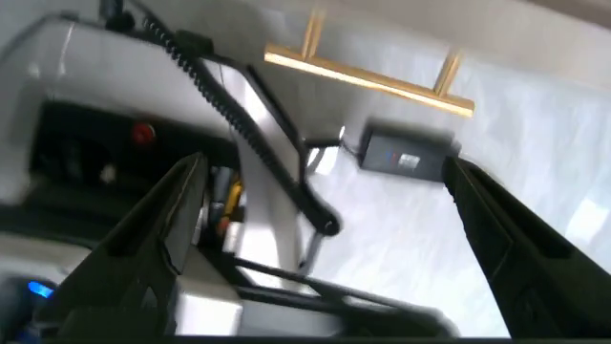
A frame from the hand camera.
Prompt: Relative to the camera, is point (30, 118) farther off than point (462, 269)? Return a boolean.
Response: False

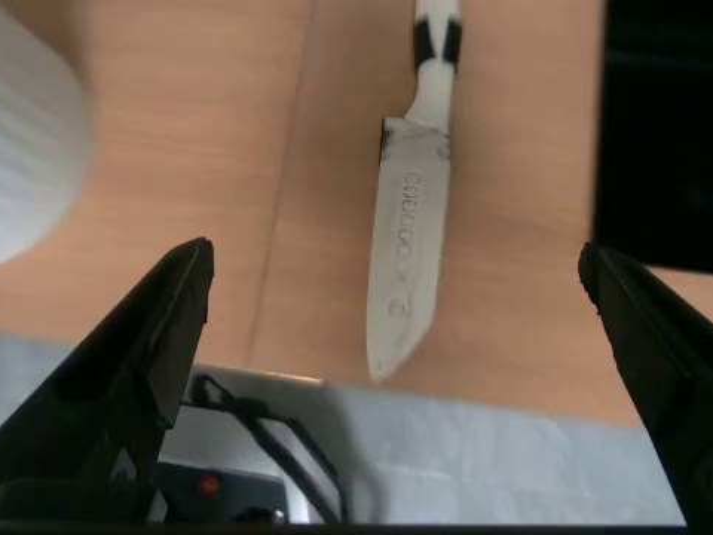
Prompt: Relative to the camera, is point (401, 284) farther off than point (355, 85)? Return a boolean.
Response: False

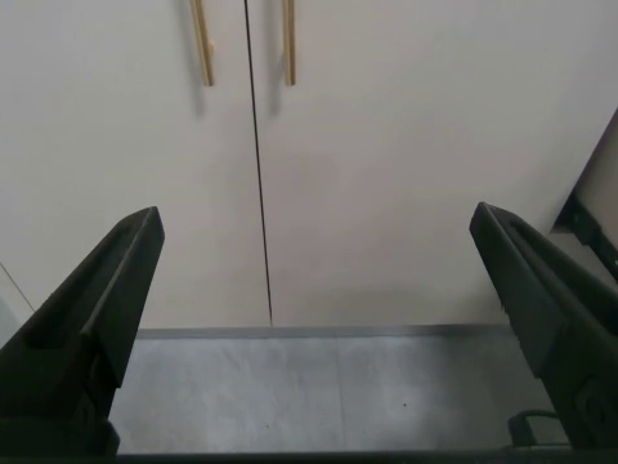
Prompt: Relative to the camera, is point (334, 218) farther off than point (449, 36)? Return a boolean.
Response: True

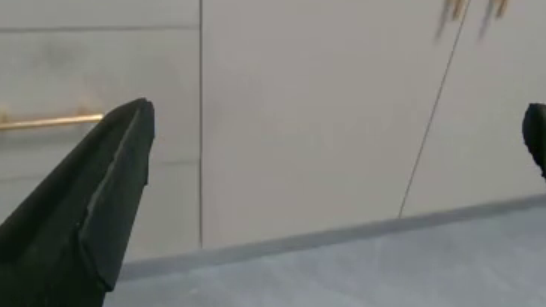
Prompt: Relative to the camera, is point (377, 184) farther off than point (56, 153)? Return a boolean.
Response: True

